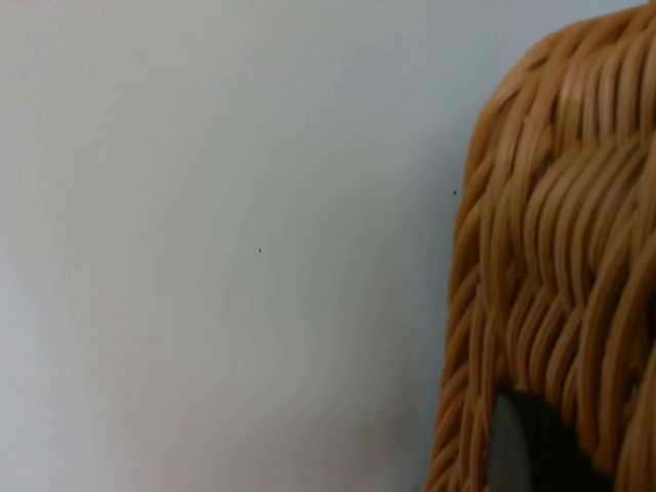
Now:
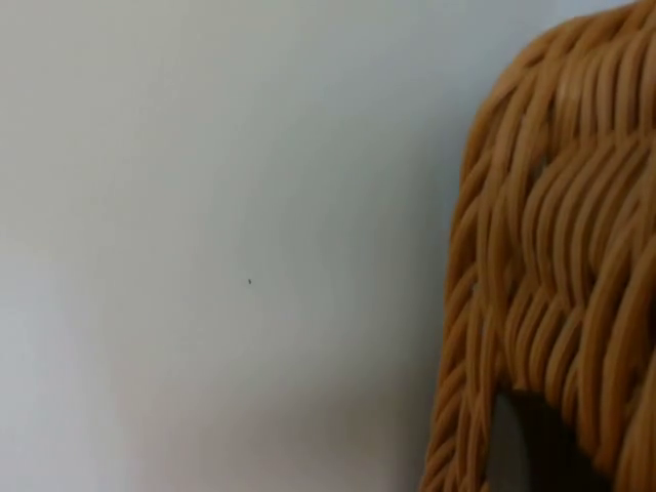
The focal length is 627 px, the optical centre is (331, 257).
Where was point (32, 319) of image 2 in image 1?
[91, 265]
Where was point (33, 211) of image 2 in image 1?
[102, 169]
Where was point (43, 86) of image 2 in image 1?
[122, 63]
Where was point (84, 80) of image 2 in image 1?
[156, 62]
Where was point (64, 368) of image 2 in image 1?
[112, 314]
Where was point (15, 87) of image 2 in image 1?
[100, 61]
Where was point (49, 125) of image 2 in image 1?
[124, 97]
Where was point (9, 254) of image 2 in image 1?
[79, 205]
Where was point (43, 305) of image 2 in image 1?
[101, 255]
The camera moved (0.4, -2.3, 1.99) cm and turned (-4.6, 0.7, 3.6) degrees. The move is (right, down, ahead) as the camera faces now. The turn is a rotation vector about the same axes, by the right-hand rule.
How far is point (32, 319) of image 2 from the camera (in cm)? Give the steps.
In image 1: (91, 265)
Lens distortion: small
Without the rotation = (91, 265) rotated by (4.6, -0.7, -3.6) degrees = (81, 230)
Shift in y = 230 - 319 = -89 px
Pixels from centre = 230 - 257 = -27 px
Depth = (focal length × move down - pixels from centre × move ahead) / shift = (627 × (-2.3) - (-27) × 1.99) / (-89) = (-1442.1 - (-53.73)) / (-89) = -1388.37 / (-89) = 15.6 cm
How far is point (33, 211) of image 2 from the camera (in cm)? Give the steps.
In image 1: (102, 169)
Lens distortion: small
Without the rotation = (102, 169) rotated by (4.6, -0.7, -3.6) degrees = (83, 132)
Shift in y = 132 - 211 = -79 px
Pixels from centre = 132 - 257 = -125 px
Depth = (focal length × move down - pixels from centre × move ahead) / shift = (627 × (-2.3) - (-125) × 1.99) / (-79) = (-1442.1 - (-248.75)) / (-79) = -1193.35 / (-79) = 15.1 cm
